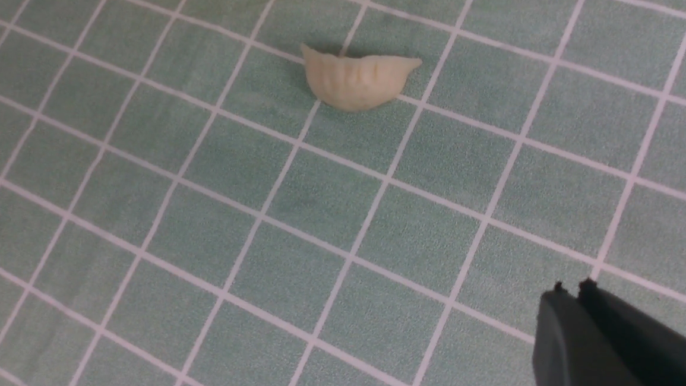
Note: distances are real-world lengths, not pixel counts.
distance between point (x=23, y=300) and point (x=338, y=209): 6.5 inches
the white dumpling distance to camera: 9.2 inches
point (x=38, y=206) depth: 11.2 inches
